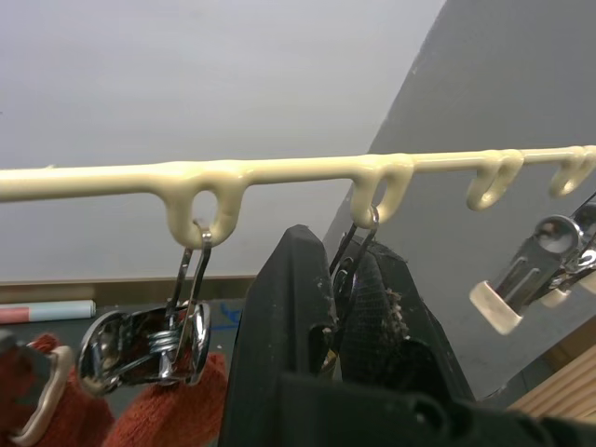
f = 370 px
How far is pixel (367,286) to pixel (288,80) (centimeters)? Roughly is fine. Straight line: 68 centimeters.
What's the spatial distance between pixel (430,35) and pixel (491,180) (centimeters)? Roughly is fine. Around 76 centimeters.
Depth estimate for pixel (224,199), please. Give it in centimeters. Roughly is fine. It's 8 centimeters away.
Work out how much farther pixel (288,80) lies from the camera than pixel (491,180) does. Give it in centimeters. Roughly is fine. Just about 58 centimeters.
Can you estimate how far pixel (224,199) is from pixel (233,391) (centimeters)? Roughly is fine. Close to 4 centimeters.
